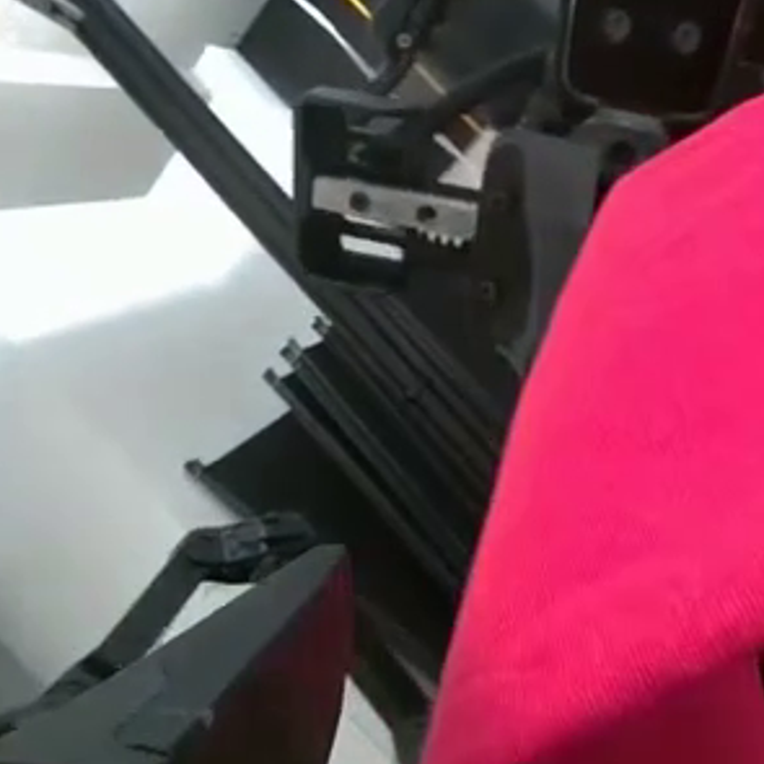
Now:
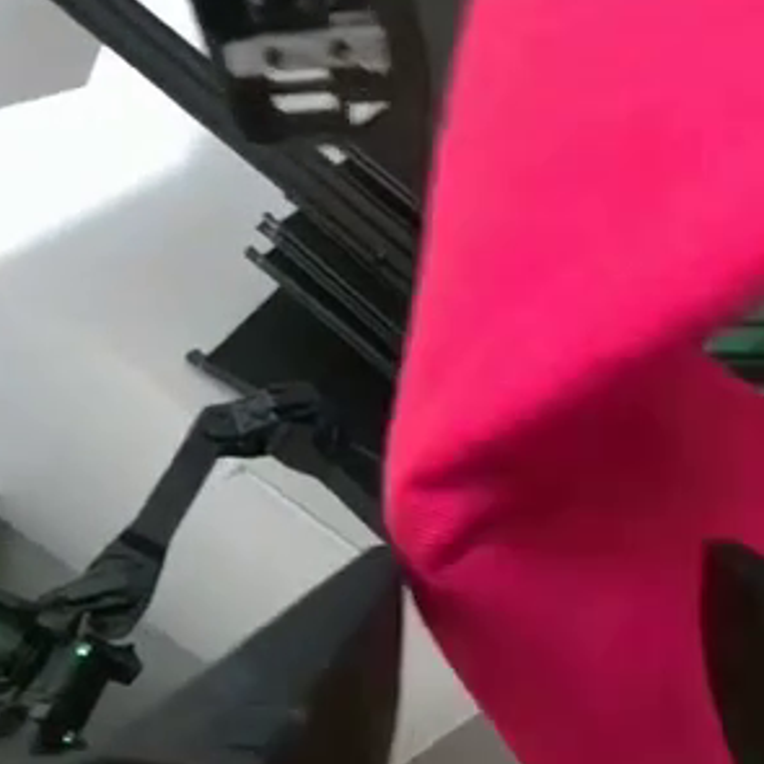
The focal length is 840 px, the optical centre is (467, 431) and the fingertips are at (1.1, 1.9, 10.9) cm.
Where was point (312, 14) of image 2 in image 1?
[409, 174]
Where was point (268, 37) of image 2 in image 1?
[359, 182]
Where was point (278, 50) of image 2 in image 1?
[366, 197]
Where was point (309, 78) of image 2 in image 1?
[385, 229]
